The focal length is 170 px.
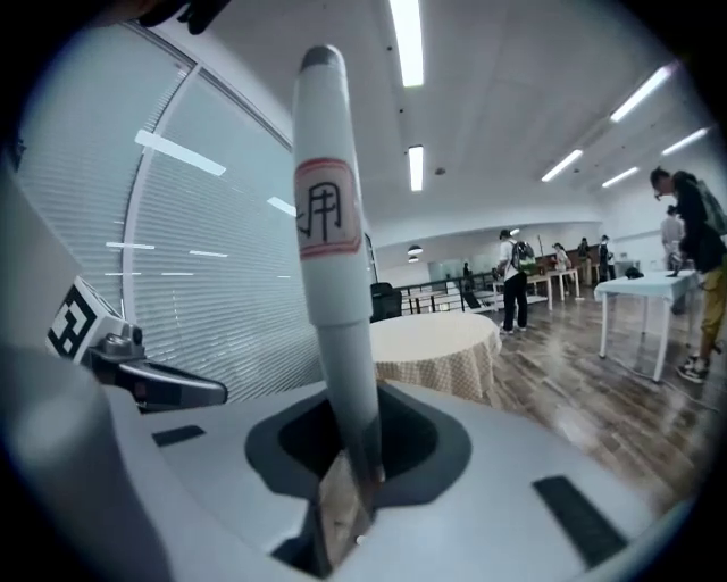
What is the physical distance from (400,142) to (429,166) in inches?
34.71

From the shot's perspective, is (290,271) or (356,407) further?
(290,271)

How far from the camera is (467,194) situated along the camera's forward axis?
341.1 cm

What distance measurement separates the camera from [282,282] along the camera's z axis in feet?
3.205

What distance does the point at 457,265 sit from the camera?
182.97 inches

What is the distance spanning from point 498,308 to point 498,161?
336.9 centimetres

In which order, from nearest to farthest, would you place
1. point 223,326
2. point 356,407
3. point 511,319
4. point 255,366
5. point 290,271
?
point 356,407 < point 223,326 < point 255,366 < point 290,271 < point 511,319

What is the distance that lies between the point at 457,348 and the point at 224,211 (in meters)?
1.190

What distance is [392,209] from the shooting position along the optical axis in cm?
407.0

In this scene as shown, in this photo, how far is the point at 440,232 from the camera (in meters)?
3.912

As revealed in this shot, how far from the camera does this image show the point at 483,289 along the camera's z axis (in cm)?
443.6

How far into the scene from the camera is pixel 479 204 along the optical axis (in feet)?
11.090

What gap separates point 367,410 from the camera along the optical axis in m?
0.073

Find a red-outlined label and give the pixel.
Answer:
[328, 209]

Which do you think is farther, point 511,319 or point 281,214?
point 511,319

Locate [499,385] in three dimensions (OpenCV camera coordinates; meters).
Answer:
(1.215, 0.818, 1.206)

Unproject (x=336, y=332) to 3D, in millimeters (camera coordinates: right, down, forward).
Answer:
(-11, 14, 65)

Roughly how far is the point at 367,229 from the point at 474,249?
3015 millimetres
